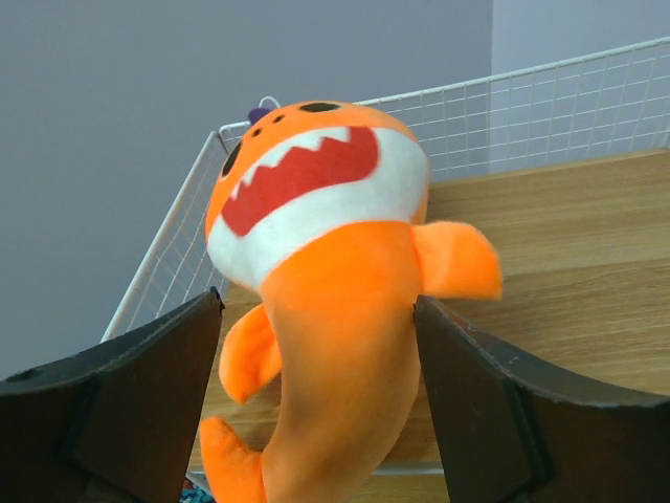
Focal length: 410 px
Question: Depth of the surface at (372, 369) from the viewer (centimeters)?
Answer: 14.3 cm

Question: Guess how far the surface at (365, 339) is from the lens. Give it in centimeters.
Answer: 14.4 cm

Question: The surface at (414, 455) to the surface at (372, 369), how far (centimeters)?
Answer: 5.4 cm

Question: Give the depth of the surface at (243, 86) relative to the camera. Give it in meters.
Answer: 0.482 m

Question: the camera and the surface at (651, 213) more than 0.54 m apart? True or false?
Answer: false

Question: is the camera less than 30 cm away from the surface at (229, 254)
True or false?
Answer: true

